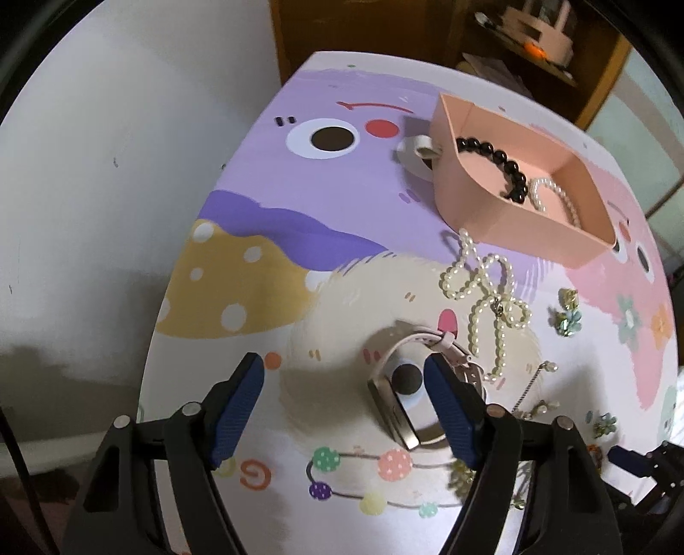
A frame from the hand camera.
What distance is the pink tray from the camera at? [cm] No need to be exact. 14 cm
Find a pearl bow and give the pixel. x=487, y=294
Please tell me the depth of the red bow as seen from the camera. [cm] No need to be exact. No red bow in this image
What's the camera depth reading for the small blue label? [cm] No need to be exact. Not in frame
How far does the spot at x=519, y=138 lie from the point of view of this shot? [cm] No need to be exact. 19 cm
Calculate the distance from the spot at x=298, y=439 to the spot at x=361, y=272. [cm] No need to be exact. 11 cm
